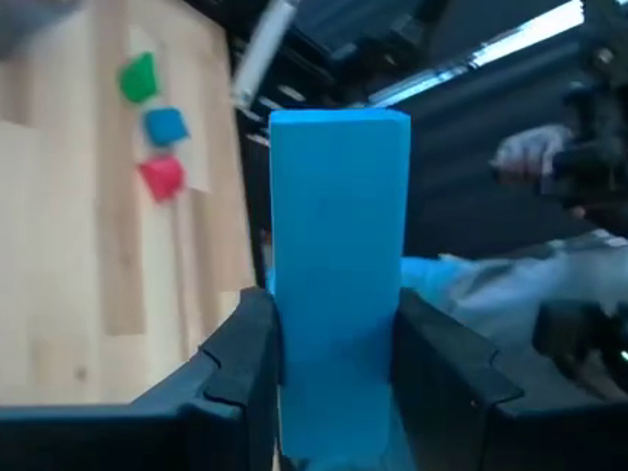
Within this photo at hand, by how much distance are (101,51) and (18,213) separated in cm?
17.6

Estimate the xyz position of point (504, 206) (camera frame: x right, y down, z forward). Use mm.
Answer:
(699, -107, 1775)

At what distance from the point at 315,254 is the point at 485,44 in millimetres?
1963

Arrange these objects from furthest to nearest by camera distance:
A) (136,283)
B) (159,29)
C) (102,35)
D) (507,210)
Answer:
(507,210) → (159,29) → (102,35) → (136,283)

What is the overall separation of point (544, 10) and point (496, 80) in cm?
26.9

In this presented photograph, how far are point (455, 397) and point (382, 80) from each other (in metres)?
0.74

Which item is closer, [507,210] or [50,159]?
[50,159]

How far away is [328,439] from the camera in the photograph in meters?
0.10

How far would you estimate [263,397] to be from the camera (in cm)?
7.1

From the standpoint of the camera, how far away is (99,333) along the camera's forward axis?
33.2 cm

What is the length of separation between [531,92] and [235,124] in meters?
1.54

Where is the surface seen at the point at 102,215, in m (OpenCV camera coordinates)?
(-0.166, -0.016, 0.360)

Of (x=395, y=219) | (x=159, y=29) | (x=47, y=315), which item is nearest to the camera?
(x=395, y=219)

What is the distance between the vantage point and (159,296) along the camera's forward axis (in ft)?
1.26

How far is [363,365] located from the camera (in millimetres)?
96

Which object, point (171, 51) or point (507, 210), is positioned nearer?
point (171, 51)

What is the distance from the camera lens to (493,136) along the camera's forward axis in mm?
1808

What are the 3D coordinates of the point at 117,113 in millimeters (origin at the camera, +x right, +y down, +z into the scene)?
(-171, -106, 399)

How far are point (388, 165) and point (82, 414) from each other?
0.212ft

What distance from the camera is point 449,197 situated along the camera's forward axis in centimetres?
188.8

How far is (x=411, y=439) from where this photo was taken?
0.09 metres

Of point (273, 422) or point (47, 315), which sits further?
point (47, 315)

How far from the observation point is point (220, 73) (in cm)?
53.9
